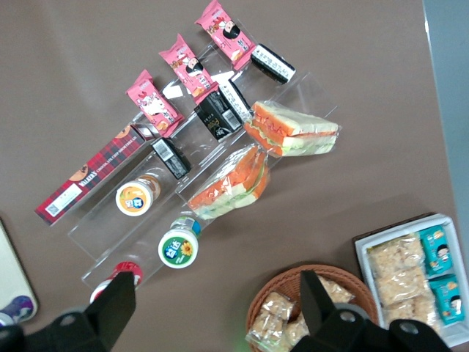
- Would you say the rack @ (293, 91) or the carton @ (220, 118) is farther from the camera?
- I think the rack.
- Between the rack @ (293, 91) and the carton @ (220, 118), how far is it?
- It comes to 21.8 centimetres.
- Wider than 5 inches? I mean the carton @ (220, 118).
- No.
